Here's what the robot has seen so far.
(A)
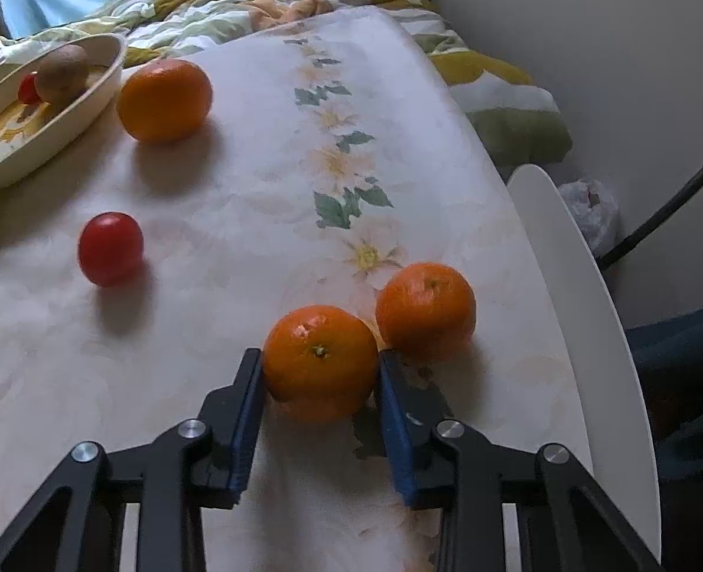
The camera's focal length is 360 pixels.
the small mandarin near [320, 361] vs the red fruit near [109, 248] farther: The red fruit
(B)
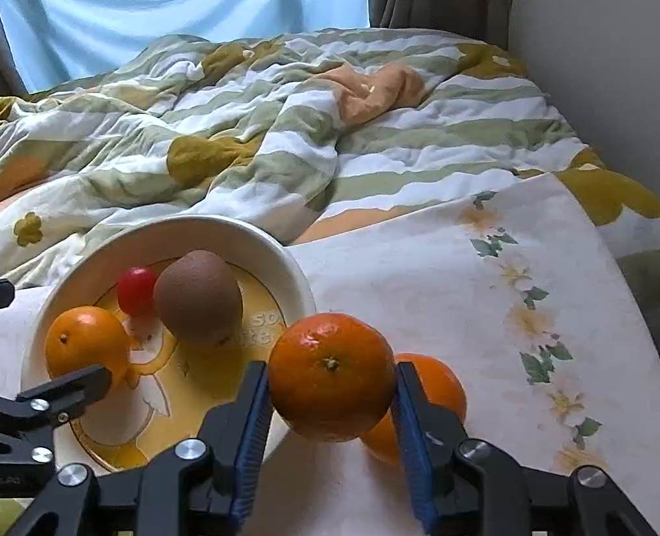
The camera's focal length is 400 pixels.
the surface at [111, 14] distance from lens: 1035 mm
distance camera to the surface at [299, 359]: 104 mm
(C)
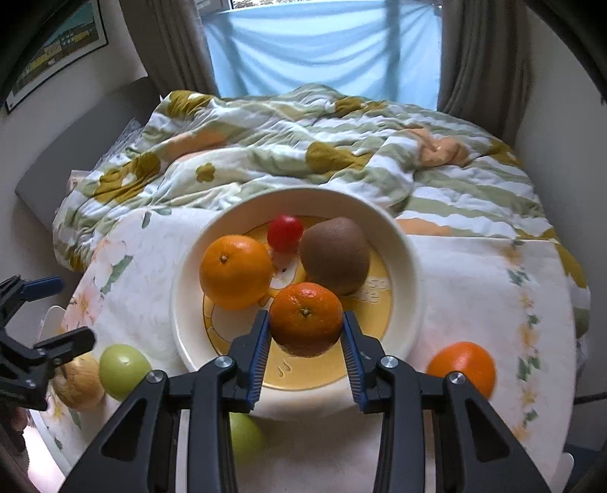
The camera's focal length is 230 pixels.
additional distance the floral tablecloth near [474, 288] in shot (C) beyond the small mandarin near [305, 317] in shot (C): 77 mm
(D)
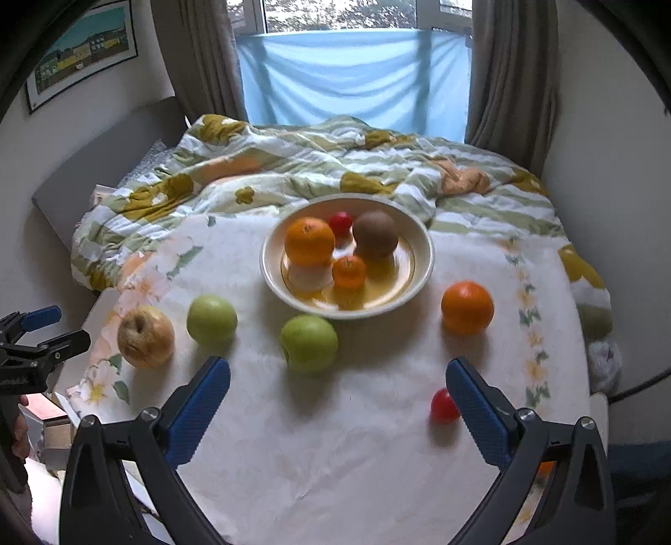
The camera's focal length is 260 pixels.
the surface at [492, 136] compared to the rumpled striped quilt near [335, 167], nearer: The rumpled striped quilt near [335, 167]
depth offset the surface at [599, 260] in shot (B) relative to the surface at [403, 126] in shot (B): -460 mm
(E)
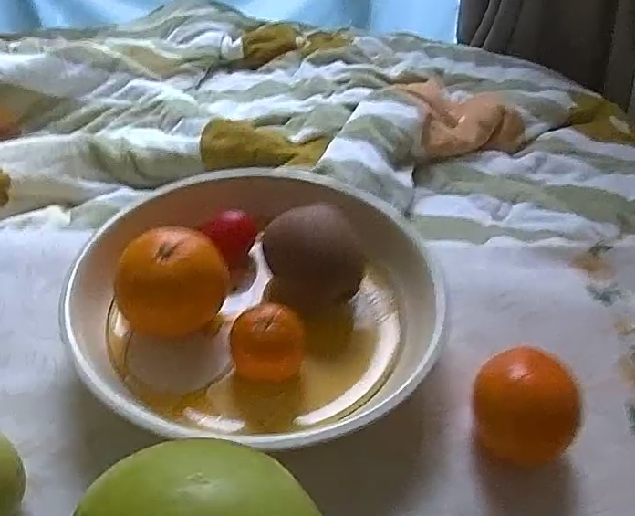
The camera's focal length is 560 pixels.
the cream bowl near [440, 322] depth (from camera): 273 mm
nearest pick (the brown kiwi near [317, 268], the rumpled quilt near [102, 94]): The brown kiwi
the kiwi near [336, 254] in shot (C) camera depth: 164 mm
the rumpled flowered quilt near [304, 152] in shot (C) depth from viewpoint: 574 mm
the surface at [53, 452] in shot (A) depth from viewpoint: 99 mm
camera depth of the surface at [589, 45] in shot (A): 467 mm
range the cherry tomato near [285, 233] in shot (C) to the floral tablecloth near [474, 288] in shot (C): 186 mm
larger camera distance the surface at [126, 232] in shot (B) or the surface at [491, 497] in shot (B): The surface at [126, 232] in shot (B)
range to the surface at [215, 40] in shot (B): 1202 mm
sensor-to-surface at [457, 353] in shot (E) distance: 303 mm
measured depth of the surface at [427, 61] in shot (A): 226 mm
